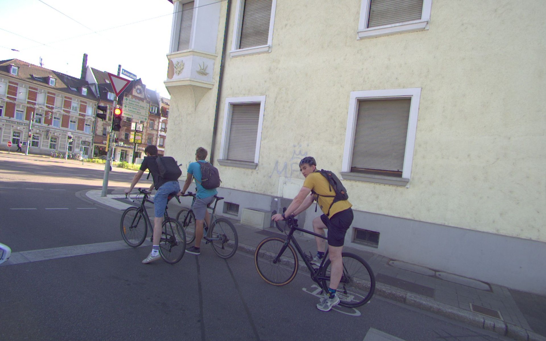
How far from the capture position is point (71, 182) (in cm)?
1351

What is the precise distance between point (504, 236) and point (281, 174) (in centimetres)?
492

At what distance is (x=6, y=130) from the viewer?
43.7 meters

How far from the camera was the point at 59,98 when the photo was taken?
49.4m

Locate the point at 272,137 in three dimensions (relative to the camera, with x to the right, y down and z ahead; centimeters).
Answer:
(-6, -112, 795)

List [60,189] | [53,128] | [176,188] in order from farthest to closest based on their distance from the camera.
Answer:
1. [53,128]
2. [60,189]
3. [176,188]

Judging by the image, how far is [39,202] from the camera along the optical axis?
25.6ft

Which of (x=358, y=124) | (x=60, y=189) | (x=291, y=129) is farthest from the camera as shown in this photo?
(x=60, y=189)

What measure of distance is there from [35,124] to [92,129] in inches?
344

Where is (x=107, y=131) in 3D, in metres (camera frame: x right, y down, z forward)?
(-33.74, -9.18, 56.74)

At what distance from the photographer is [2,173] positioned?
42.2ft

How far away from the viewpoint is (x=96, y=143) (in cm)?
5410

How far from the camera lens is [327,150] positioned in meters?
7.09

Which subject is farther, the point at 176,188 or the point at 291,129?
the point at 291,129

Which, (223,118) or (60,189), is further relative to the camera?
(60,189)

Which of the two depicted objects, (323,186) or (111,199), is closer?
(323,186)

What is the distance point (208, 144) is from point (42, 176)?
36.0 feet

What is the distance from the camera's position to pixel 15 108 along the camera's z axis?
44.4m

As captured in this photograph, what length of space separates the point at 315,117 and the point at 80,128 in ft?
194

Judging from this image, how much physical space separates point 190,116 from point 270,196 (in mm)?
4279

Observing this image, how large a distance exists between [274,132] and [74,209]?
227 inches

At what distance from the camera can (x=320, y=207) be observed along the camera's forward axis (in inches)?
149

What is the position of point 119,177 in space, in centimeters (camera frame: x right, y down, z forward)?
(-1116, -3, 2022)
